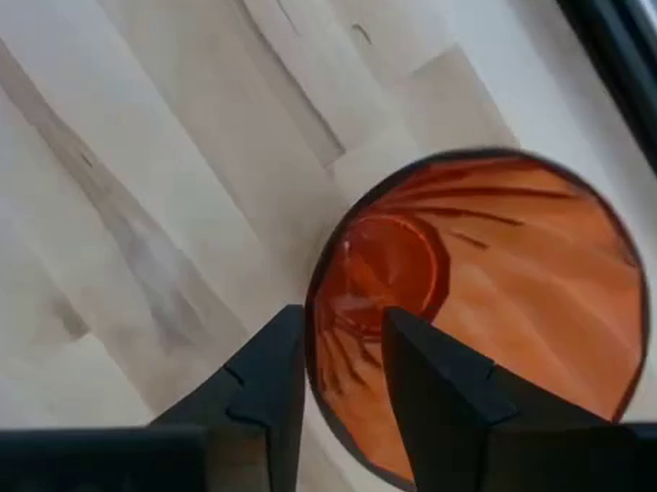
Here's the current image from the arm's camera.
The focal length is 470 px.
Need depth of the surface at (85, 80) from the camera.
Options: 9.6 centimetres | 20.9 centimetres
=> 20.9 centimetres
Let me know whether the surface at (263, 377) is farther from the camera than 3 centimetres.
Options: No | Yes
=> Yes
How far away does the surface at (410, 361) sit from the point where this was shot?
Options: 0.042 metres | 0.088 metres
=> 0.088 metres
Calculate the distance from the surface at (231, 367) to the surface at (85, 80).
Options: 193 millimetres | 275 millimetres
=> 193 millimetres
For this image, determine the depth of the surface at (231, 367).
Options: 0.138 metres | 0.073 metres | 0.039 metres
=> 0.073 metres
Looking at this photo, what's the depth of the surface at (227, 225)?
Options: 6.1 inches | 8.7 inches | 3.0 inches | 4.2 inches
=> 8.7 inches
